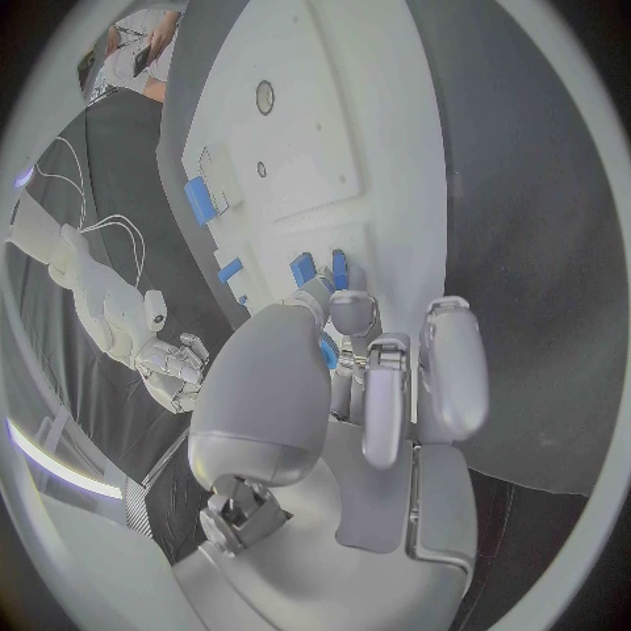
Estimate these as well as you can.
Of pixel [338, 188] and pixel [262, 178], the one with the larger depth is pixel [262, 178].
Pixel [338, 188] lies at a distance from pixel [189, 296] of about 1219mm.
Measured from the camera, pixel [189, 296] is 980mm away.
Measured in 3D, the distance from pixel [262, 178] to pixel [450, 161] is 148mm.
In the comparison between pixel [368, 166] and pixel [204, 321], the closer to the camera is pixel [368, 166].
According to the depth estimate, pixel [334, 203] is 119mm from the camera.
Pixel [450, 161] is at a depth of 63mm.
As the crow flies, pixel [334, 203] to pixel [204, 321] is 1282mm.
